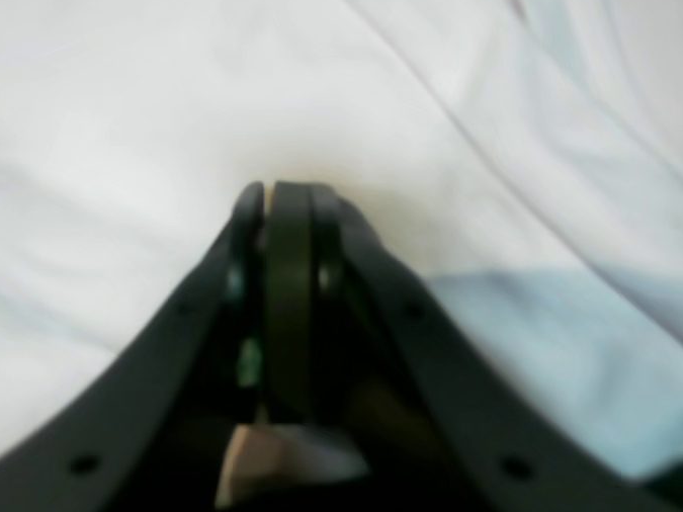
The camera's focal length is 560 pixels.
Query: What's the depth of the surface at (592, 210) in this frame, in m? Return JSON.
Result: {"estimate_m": 0.119}
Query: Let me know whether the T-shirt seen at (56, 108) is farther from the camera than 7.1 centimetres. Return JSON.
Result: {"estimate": true}
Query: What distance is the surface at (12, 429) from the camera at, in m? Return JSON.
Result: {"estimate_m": 0.134}
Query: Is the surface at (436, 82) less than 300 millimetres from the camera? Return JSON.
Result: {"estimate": true}
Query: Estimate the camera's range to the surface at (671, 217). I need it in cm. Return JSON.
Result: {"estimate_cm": 11.8}
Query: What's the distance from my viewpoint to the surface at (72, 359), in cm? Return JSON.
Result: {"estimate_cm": 13.1}
